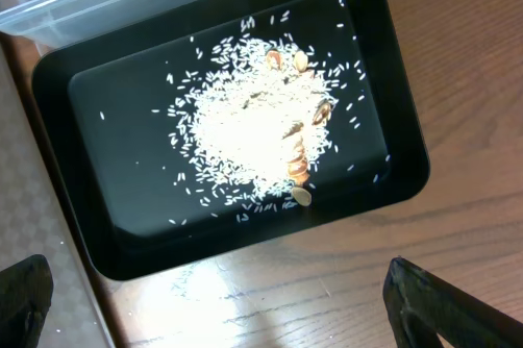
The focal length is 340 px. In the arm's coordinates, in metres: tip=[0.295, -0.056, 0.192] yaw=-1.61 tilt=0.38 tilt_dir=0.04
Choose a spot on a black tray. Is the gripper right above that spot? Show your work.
Black tray: at (99, 76)
Going straight down, the gripper lands at: (222, 191)
Gap right in the picture ≈ -0.107 m
Gap up in the picture ≈ 0.100 m
Picture right, in the arm's axes = (cos(yaw), sin(yaw)) = (cos(-1.61), sin(-1.61)) = (-0.039, -0.999)
Picture up, in the arm's axes = (-sin(yaw), cos(yaw)) = (0.999, -0.039)
Move = gap right × picture right + gap up × picture up = -0.107 × (-0.039, -0.999) + 0.100 × (0.999, -0.039) = (0.104, 0.103) m
Goal = tip + move = (0.295, -0.056) + (0.104, 0.103) = (0.399, 0.047) m
Distance to move = √(0.104² + 0.103²) = 0.146 m
Lined up (within 0.02 m)? 0.146 ≥ 0.02, so no
